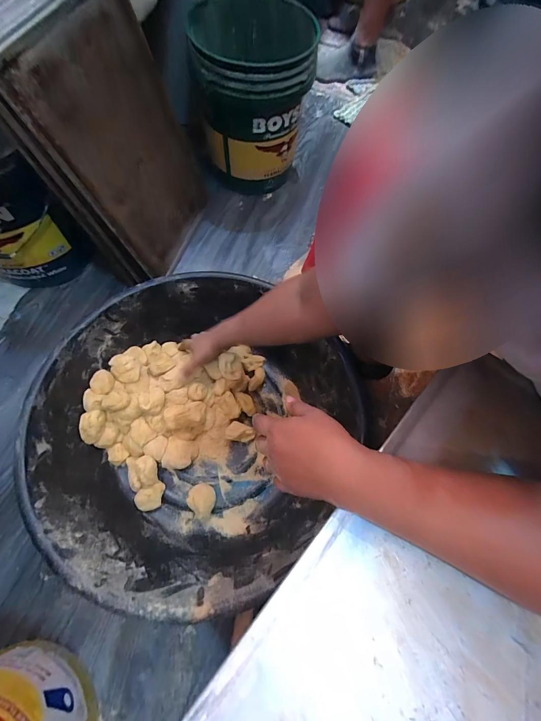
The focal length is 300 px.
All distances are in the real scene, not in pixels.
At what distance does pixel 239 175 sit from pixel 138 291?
501mm

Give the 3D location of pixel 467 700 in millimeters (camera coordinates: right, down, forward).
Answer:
(139, 239, 214)

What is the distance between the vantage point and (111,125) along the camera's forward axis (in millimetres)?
565

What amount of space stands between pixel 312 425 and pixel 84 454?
479 millimetres

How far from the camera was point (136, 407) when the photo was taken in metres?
0.581

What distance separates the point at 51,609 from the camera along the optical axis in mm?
508

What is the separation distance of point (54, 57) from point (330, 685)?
30.47 inches

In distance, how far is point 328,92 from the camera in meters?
1.101

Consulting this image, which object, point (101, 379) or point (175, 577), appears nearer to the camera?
point (175, 577)

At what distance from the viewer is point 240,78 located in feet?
2.011

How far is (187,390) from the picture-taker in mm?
610

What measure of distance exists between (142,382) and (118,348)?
93 millimetres

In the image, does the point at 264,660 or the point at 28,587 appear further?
the point at 28,587

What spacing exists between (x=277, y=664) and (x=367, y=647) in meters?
0.068

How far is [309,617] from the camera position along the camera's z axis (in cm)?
23.4

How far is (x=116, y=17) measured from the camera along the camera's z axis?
493 millimetres

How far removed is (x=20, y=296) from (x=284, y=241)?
27.09 inches

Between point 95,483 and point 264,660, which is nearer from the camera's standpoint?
point 264,660

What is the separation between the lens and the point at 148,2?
685 millimetres

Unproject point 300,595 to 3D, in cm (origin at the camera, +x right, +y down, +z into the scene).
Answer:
(2.4, 18.7, 24.1)

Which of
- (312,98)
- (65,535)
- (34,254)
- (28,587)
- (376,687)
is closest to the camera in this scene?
(376,687)

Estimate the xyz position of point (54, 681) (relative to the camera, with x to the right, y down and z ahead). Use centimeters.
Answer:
(-29.7, 44.1, 41.3)

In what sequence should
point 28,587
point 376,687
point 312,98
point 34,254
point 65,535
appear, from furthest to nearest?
1. point 312,98
2. point 34,254
3. point 28,587
4. point 65,535
5. point 376,687
